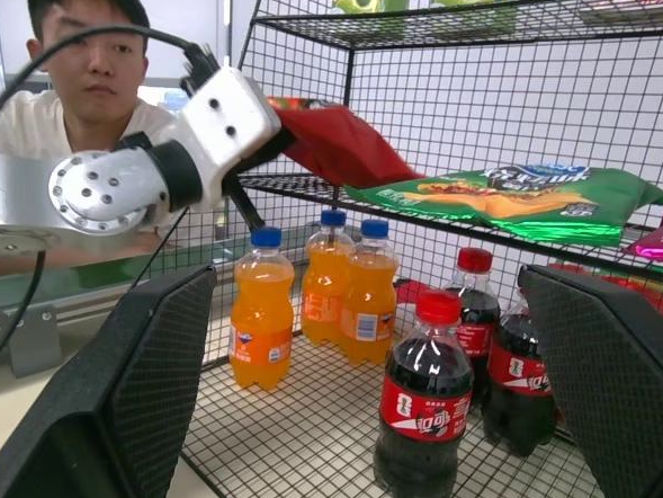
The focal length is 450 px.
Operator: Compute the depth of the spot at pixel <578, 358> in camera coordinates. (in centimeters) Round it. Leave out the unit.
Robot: 8
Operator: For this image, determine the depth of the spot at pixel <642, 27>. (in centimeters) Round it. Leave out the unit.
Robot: 34
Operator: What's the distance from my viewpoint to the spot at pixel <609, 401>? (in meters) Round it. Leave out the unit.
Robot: 0.07
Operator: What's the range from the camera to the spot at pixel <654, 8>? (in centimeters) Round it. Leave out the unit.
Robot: 30
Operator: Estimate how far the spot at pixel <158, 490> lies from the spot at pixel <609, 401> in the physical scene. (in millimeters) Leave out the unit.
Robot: 73
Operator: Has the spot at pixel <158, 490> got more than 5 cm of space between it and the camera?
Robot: yep
